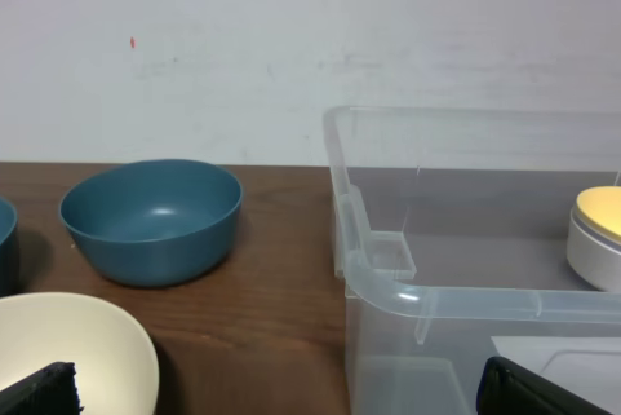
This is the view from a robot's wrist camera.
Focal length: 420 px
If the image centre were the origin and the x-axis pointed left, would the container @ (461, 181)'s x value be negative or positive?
negative
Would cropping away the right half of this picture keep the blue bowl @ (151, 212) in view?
yes
